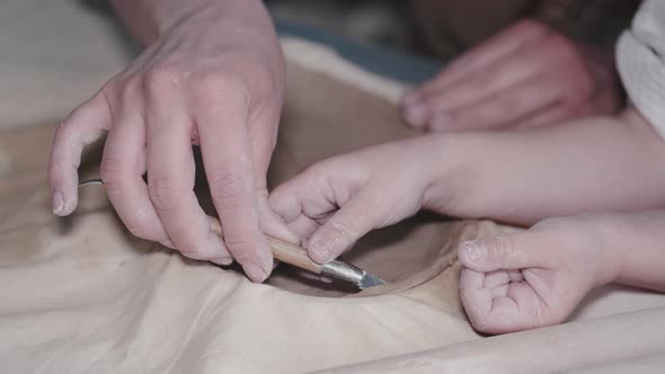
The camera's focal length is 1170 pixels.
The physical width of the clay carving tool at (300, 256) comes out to 1.0 cm.
